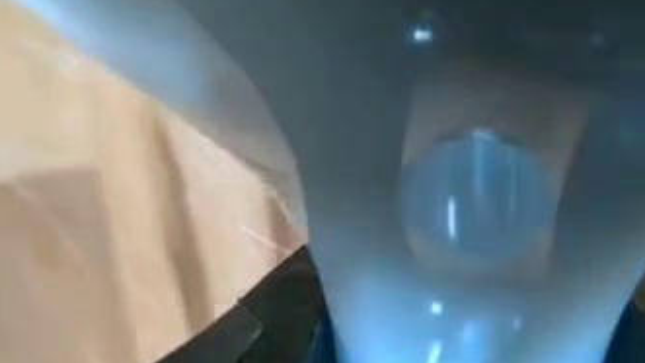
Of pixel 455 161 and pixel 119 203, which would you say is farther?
pixel 119 203

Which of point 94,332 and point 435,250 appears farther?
point 94,332

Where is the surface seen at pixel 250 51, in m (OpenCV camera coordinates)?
(-0.007, -0.013, 0.063)

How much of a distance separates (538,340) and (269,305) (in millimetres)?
30

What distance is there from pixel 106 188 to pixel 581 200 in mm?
182

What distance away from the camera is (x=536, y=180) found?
0.199ft

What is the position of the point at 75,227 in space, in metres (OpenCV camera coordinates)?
(-0.079, 0.014, 0.215)

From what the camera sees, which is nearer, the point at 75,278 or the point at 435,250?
the point at 435,250

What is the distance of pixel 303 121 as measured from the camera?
0.07m

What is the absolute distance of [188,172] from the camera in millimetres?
217

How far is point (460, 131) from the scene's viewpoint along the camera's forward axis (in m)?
0.06

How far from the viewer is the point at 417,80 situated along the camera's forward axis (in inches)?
2.35

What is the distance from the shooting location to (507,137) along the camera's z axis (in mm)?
60

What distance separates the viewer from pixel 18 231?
0.21 meters

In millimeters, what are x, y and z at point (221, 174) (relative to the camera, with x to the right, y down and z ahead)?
(-33, -3, 218)

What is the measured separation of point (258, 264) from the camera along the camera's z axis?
0.22 metres

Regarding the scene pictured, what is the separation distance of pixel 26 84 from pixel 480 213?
7.53 inches

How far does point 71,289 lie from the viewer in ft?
0.70

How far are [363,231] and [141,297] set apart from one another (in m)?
0.16

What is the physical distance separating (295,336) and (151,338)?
16.4 cm

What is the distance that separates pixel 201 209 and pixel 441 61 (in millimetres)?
168
